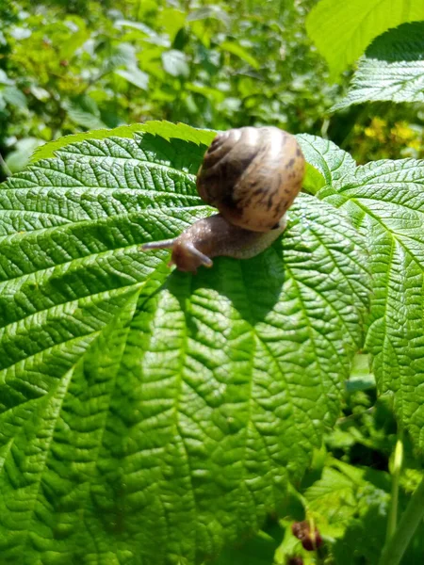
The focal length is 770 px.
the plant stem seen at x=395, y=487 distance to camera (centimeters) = 20.8
